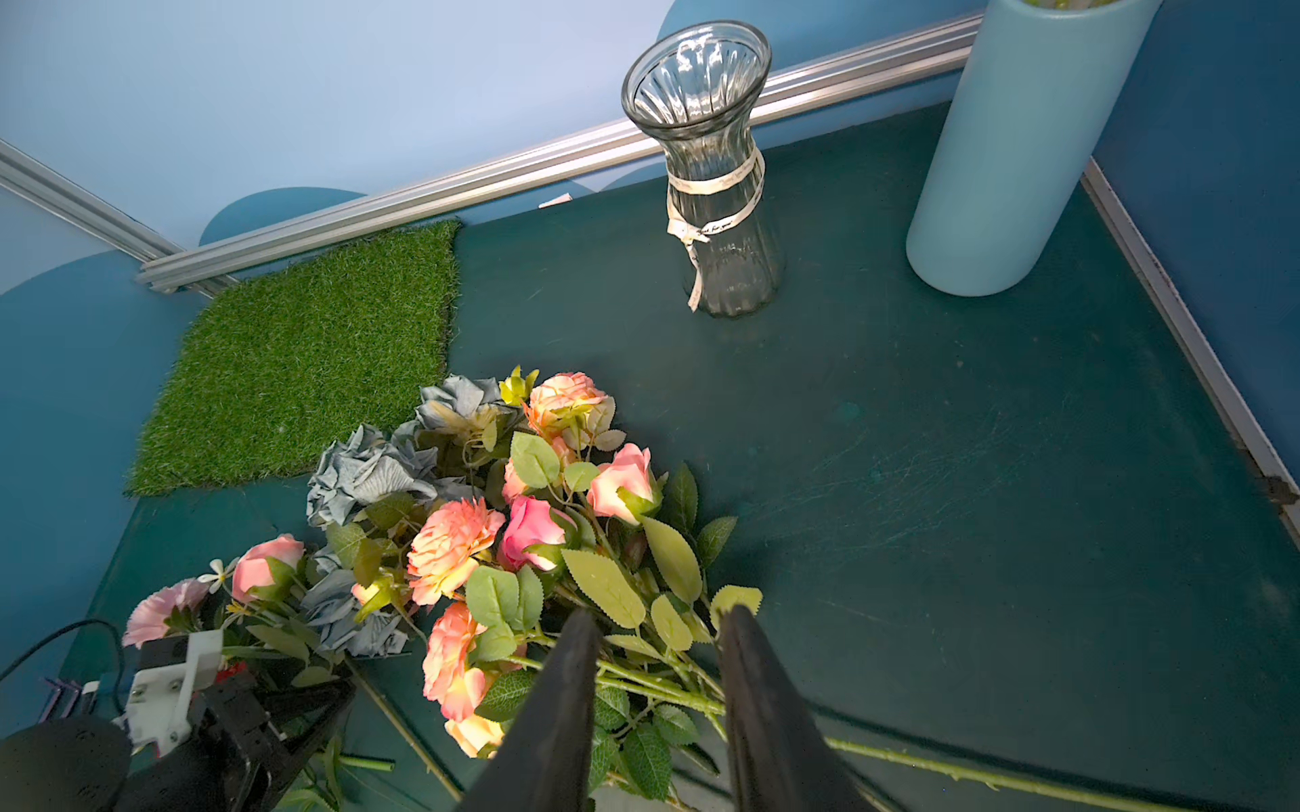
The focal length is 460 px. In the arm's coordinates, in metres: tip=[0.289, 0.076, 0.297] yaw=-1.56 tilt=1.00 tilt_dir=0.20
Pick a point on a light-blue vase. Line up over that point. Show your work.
Light-blue vase: pixel (1045, 74)
Spot straight below the gripper: (767, 654)
Error right in the image: about 0.188 m
Error up in the image: about 0.253 m
Image right, in the arm's axes = (cos(yaw), sin(yaw)) = (cos(-1.56), sin(-1.56)) = (0.011, -1.000)
Image up, in the arm's axes = (-sin(yaw), cos(yaw)) = (1.000, 0.011)
Move = error right * image right + error up * image up = 0.188 * (0.011, -1.000) + 0.253 * (1.000, 0.011) = (0.255, -0.185) m
Goal = tip + move = (0.289, 0.076) + (0.255, -0.185) = (0.544, -0.109) m
Distance to move = sqrt(0.255^2 + (-0.185)^2) = 0.315 m
Lined up before moving (within 0.02 m)? 0.315 >= 0.02, so no
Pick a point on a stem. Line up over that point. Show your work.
Stem: pixel (376, 697)
Spot straight below the gripper: (767, 654)
Error right in the image: about -0.342 m
Error up in the image: about -0.033 m
Image right, in the arm's axes = (cos(yaw), sin(yaw)) = (cos(-1.56), sin(-1.56)) = (0.011, -1.000)
Image up, in the arm's axes = (-sin(yaw), cos(yaw)) = (1.000, 0.011)
Move = error right * image right + error up * image up = -0.342 * (0.011, -1.000) + (-0.033) * (1.000, 0.011) = (-0.037, 0.342) m
Goal = tip + move = (0.289, 0.076) + (-0.037, 0.342) = (0.252, 0.418) m
Distance to move = sqrt((-0.037)^2 + 0.342^2) = 0.344 m
Lined up before moving (within 0.02 m)? 0.344 >= 0.02, so no
